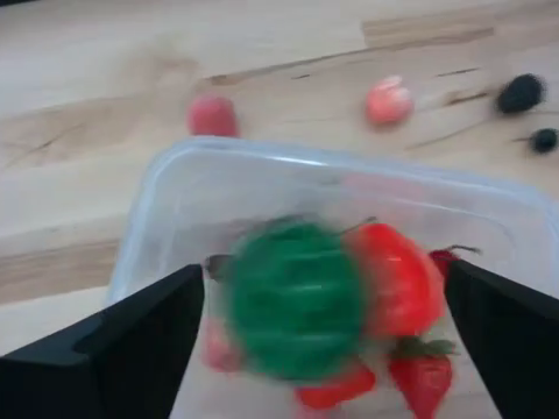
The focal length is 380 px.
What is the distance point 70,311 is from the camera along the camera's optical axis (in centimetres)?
22.8

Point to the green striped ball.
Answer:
(296,296)

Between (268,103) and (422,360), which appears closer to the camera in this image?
(422,360)

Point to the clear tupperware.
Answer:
(354, 163)

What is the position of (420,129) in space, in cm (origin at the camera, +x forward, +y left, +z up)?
(24.2, -9.2, 5.2)

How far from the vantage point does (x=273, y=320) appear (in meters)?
0.151

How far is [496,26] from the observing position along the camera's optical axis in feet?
0.844

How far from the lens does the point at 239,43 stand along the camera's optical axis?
266 millimetres

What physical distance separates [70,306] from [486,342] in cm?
22.7

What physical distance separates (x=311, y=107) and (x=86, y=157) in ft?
0.502

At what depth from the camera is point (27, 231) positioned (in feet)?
0.795

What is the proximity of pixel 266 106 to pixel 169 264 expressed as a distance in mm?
129

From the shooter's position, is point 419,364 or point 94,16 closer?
point 419,364

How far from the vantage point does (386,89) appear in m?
0.228

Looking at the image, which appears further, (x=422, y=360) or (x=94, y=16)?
(x=94, y=16)

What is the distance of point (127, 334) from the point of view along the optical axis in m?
0.067

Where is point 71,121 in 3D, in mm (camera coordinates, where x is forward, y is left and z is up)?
(260, 142, 60)

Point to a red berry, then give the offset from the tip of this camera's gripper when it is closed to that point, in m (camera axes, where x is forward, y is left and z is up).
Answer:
(212, 114), offset (0.120, 0.053, 0.077)

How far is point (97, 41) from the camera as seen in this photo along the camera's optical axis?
274mm

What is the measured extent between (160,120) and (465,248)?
210 millimetres
